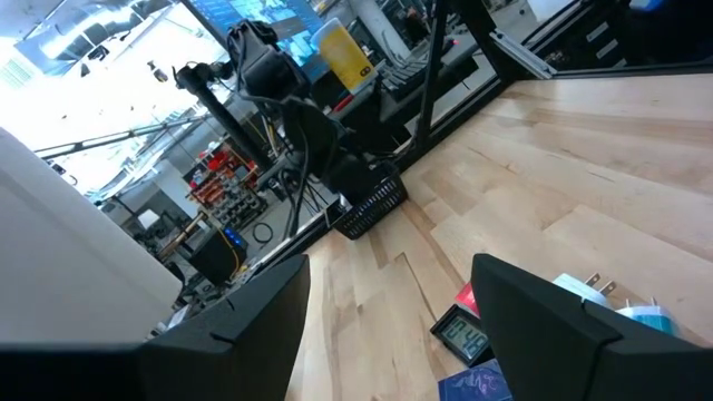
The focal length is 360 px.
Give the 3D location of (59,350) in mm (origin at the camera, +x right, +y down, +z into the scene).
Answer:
(-29, 14, 35)

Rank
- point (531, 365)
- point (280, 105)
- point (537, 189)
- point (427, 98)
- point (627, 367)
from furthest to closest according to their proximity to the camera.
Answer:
point (427, 98)
point (280, 105)
point (537, 189)
point (531, 365)
point (627, 367)

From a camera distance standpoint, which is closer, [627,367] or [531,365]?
[627,367]

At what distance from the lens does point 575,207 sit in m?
0.337

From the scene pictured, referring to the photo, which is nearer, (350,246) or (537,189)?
(537,189)

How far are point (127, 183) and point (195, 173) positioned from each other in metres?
0.685

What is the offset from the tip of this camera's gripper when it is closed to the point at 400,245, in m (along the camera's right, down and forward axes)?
(0.048, 0.040, 0.404)

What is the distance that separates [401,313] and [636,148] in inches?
11.12

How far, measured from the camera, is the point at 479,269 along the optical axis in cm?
10.1

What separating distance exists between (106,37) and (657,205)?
4331mm

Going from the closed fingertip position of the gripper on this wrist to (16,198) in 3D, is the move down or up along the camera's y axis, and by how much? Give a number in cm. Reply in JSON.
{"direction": "up", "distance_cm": 2.3}

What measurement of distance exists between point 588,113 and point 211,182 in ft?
13.300

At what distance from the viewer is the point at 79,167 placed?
3617mm

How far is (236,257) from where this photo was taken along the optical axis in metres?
4.193

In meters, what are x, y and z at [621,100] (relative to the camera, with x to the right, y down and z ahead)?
(0.306, -0.121, 0.418)

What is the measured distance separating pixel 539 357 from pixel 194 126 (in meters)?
4.285

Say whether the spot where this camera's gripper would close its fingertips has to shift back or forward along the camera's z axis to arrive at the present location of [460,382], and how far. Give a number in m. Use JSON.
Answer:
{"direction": "forward", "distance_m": 0.144}

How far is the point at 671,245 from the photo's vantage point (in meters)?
0.245

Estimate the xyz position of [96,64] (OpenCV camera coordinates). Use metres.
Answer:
(-2.545, -1.355, 3.449)

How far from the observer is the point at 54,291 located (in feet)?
0.937

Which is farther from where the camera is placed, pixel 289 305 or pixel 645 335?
pixel 289 305

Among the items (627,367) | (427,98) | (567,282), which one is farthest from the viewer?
(427,98)

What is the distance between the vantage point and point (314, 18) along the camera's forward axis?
1470 millimetres

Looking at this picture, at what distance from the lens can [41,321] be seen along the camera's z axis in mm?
271

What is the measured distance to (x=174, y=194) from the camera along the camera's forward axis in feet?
12.901

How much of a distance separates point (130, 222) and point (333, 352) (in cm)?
418.5

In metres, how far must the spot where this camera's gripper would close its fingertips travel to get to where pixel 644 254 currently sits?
0.241
